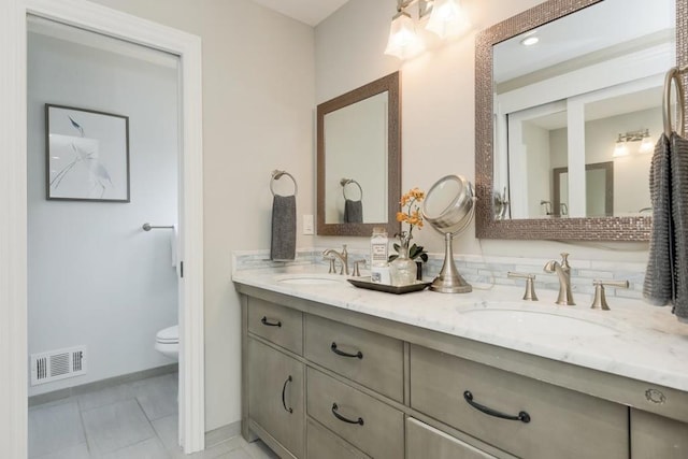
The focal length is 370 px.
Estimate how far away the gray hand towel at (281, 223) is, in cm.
209.0
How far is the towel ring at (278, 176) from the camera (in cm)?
216.3
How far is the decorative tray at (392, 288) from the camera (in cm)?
140.9
